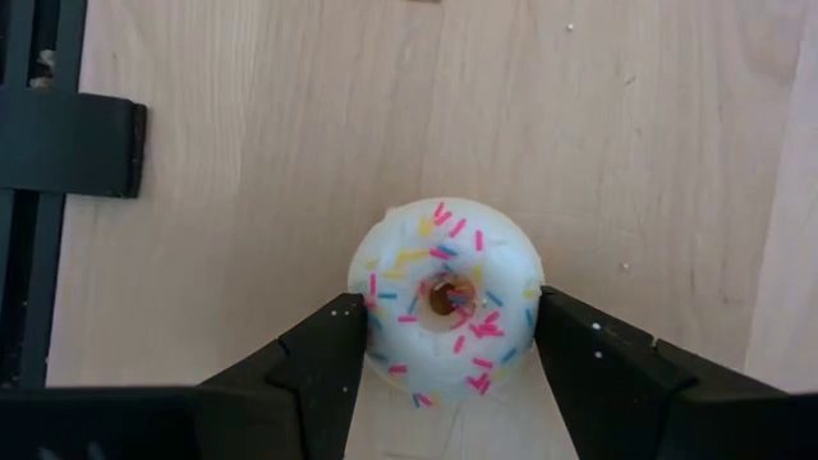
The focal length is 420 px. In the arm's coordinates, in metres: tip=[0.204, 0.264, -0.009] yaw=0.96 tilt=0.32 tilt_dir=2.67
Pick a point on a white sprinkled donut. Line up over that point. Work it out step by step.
White sprinkled donut: pixel (447, 276)
Spot straight below the gripper: (451, 303)
Error right in the image ≈ -0.002 m
Error up in the image ≈ 0.008 m
Image right, in the arm's axes = (cos(yaw), sin(yaw)) = (cos(0.96), sin(0.96)) = (0.574, 0.819)
Image up, in the arm's axes = (-sin(yaw), cos(yaw)) = (-0.819, 0.574)
Move = error right * image right + error up * image up = -0.002 * (0.574, 0.819) + 0.008 * (-0.819, 0.574) = (-0.008, 0.003) m
New position = tip + move = (0.204, 0.264) + (-0.008, 0.003) = (0.196, 0.267) m
Distance to move = sqrt((-0.008)^2 + 0.003^2) = 0.009 m
Lined up before moving (within 0.02 m)? 0.009 < 0.02, so yes
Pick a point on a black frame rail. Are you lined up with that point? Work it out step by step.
Black frame rail: pixel (72, 134)
Spot straight below the gripper: (451, 303)
Error right in the image ≈ -0.094 m
Error up in the image ≈ 0.043 m
Image right, in the arm's axes = (cos(yaw), sin(yaw)) = (cos(0.96), sin(0.96)) = (0.574, 0.819)
Image up, in the arm's axes = (-sin(yaw), cos(yaw)) = (-0.819, 0.574)
Move = error right * image right + error up * image up = -0.094 * (0.574, 0.819) + 0.043 * (-0.819, 0.574) = (-0.089, -0.052) m
New position = tip + move = (0.204, 0.264) + (-0.089, -0.052) = (0.115, 0.212) m
Distance to move = sqrt((-0.089)^2 + (-0.052)^2) = 0.103 m
Lined up (within 0.02 m)? 0.103 >= 0.02, so no
